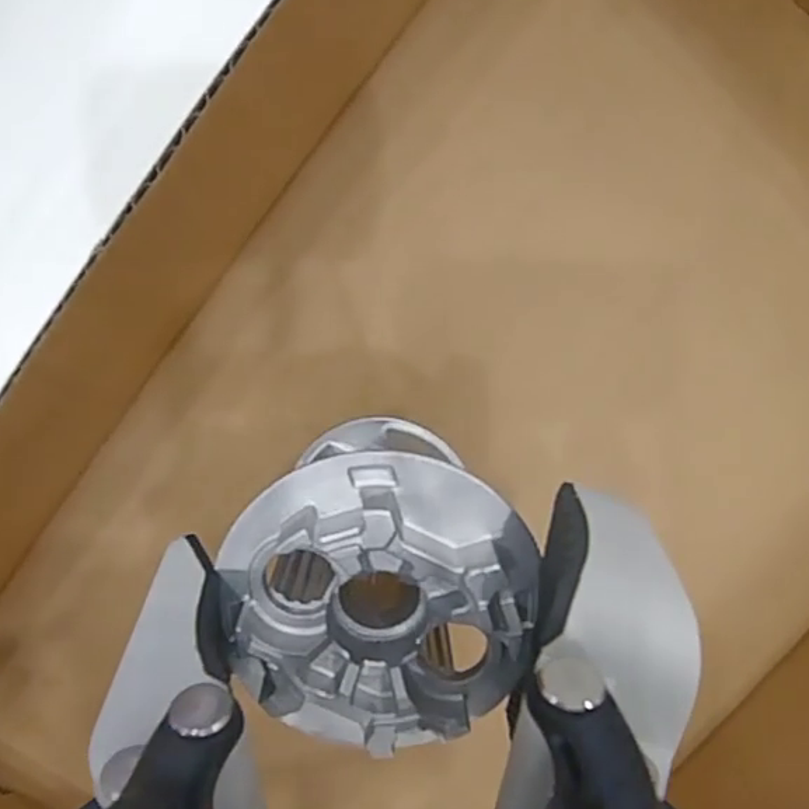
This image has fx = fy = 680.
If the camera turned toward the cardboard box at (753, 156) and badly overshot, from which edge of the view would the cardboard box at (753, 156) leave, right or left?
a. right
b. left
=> b
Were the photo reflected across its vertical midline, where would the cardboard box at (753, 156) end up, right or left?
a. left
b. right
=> a
